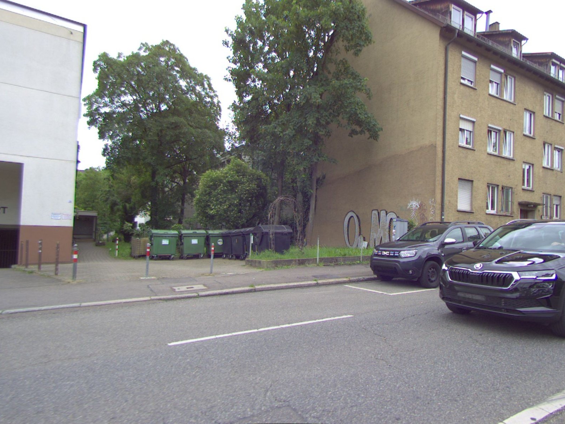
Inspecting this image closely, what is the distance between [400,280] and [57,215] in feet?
46.0

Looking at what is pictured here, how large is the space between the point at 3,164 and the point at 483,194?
72.7 feet

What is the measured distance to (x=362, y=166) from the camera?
62.4ft

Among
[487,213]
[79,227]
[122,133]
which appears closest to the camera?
[487,213]

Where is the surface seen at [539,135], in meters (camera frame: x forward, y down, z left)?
(19.80, -4.21, -14.83)

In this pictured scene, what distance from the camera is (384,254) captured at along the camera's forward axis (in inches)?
357

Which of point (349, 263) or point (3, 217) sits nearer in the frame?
point (349, 263)

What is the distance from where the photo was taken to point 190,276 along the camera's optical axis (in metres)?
9.28

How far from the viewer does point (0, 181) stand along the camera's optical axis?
17.0m

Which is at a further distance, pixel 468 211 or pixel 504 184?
pixel 504 184

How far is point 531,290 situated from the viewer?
4756mm

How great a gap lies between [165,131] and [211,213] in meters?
9.77

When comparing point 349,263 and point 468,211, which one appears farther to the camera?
point 468,211

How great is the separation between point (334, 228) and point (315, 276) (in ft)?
37.6

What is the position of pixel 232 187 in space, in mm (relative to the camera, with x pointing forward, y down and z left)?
(25107, -1658, 3550)

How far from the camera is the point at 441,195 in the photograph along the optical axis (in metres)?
15.4

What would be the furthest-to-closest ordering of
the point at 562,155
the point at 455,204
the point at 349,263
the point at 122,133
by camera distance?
the point at 122,133, the point at 562,155, the point at 455,204, the point at 349,263

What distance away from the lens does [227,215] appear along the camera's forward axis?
22.8m

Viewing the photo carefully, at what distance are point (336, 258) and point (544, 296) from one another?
26.4 ft

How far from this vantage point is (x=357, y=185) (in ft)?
63.2

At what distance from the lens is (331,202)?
70.0 ft

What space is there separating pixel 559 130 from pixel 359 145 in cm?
1284

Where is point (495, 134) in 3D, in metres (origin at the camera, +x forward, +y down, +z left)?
(17.63, -3.82, -10.93)
